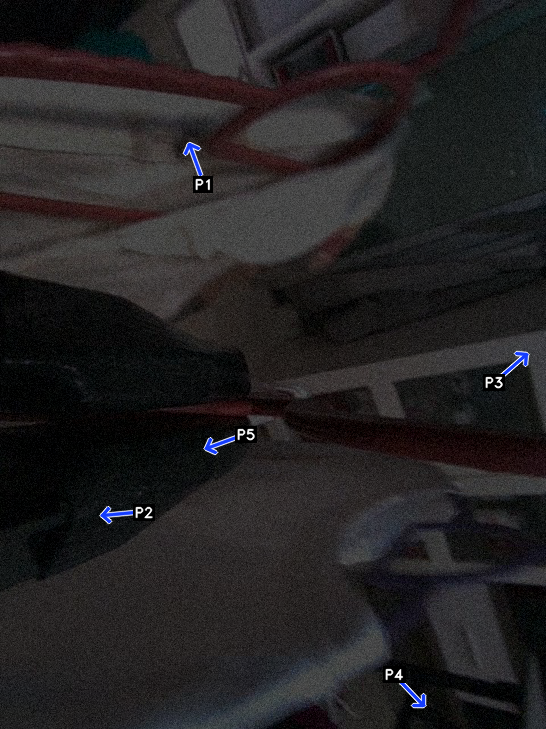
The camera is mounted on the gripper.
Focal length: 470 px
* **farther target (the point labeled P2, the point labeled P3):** the point labeled P3
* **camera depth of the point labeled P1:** 223 millimeters
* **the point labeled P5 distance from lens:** 75 millimeters
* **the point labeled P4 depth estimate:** 898 millimeters
